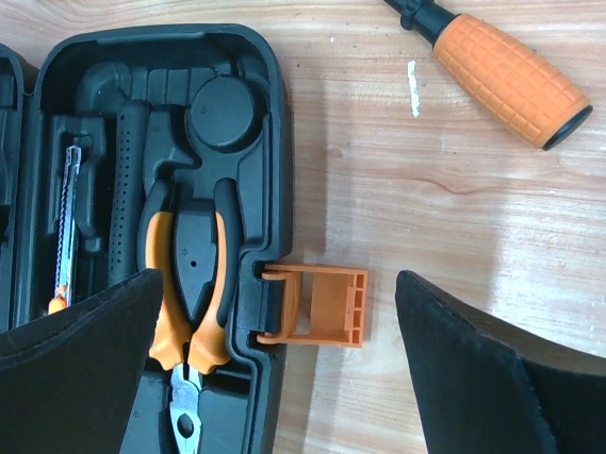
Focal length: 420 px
The separation between the fingertips and the orange handle @ (174, 331) measures 8 centimeters.
Looking down the gripper's axis, the fingertips are behind the orange-and-black-handled screwdriver @ (512, 81) by 6 centimeters.
The z-distance from the camera to the black plastic tool case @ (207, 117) is 20 centimeters.
The left-right offset of the orange-and-black-handled screwdriver @ (512, 81) with respect to the end effector is 9 centimeters right.
For the fingers to line up with the black plastic tool case, the hand should shift 4 centimeters left.
